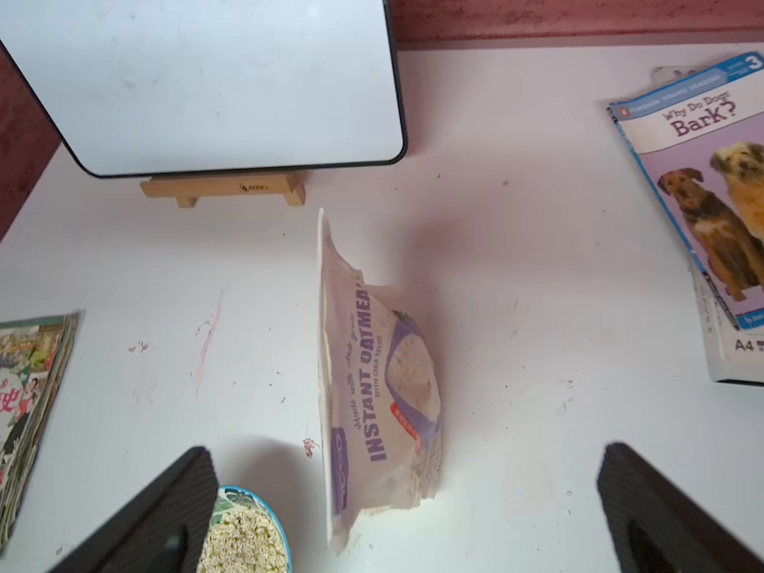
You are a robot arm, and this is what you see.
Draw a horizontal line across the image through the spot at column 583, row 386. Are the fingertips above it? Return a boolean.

False

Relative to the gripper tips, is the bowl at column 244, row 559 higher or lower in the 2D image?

Lower

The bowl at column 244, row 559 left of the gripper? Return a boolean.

True

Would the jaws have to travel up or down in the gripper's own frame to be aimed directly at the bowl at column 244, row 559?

Down

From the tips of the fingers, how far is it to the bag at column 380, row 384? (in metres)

~0.144 m

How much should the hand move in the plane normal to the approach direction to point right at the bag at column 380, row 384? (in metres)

Left by 0.014 m; down by 0.088 m

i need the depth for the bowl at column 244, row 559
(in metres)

~0.314 m

